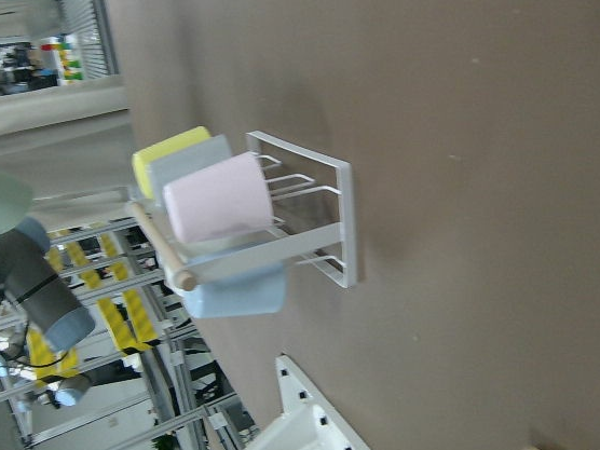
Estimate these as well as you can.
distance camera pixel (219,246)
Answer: 0.499 metres
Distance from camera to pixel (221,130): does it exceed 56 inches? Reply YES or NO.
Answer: NO
